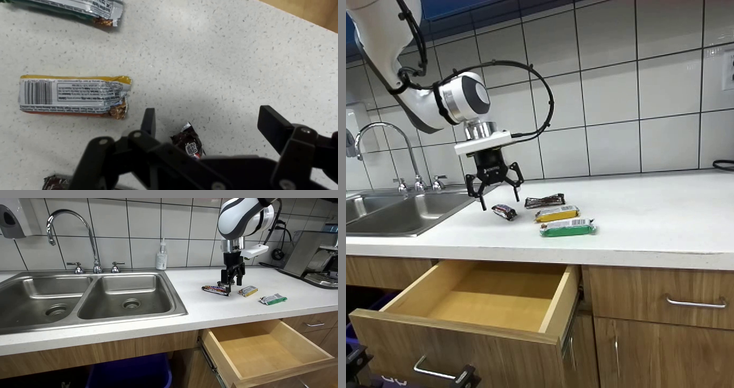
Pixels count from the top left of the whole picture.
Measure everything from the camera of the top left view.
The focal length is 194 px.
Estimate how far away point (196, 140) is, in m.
0.212
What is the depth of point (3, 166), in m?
0.239
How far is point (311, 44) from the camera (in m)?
0.201
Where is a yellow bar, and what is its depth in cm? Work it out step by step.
Pixel: (74, 92)
Endpoints: (19, 91), (126, 97)
Size in pixels = √((126 - 19)² + (97 - 91)²) = 107 px
Actual size ≈ 10.8 cm
Distance = focal length · actual size / size in pixels = 194 · 10.8 / 107 = 19.6 cm
